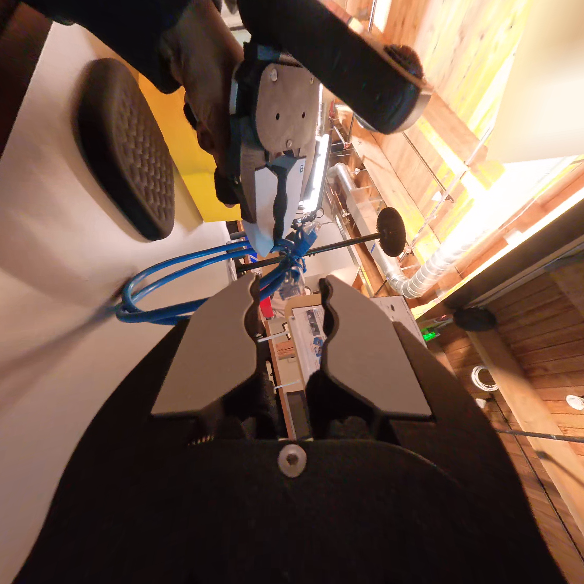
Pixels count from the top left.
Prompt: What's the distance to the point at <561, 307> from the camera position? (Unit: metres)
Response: Looks like 2.311 metres.

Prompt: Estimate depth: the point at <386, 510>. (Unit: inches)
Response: Close to 1.7 inches.

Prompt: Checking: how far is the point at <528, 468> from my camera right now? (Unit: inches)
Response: Roughly 120.5 inches from the viewpoint.

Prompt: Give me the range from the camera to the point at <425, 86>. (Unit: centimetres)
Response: Its depth is about 11.0 centimetres.

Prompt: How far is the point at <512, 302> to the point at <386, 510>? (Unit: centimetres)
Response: Roughly 368.3 centimetres in a straight line.

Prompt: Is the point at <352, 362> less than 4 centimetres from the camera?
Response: Nope.

